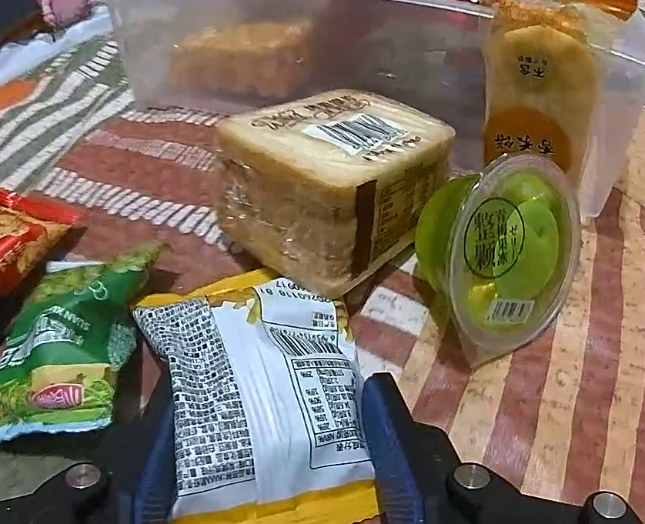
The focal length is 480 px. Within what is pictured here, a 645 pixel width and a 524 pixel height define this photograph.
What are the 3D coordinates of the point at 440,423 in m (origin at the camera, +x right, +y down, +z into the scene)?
(0.033, 0.044, 0.123)

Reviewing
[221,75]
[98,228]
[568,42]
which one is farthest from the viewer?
[221,75]

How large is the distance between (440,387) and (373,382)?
0.112 ft

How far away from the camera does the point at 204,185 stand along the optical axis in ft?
0.644

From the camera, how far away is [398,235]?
15.1cm

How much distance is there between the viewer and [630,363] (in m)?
0.129

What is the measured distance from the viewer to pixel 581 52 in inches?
4.35

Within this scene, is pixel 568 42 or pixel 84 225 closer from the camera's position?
pixel 568 42

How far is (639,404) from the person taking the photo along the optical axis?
119mm

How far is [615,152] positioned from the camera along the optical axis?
150mm

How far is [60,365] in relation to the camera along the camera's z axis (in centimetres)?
11.1

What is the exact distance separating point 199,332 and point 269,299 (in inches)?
0.84

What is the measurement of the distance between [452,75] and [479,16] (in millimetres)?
27

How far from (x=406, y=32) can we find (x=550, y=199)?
7.9cm

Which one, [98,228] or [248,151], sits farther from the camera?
[98,228]

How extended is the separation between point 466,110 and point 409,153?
0.048 meters

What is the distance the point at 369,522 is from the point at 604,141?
14.8 centimetres

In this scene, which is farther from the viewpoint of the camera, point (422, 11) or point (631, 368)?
point (422, 11)

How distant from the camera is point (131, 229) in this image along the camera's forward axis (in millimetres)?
180

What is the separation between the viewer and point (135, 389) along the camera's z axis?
0.128 meters

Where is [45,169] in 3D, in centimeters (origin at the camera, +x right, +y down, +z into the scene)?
(-14.7, -5.1, 22.0)

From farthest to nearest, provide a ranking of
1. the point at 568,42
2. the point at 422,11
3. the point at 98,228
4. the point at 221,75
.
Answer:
the point at 221,75
the point at 98,228
the point at 422,11
the point at 568,42

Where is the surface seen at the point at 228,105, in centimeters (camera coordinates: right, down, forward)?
(-4.6, -8.0, 22.8)
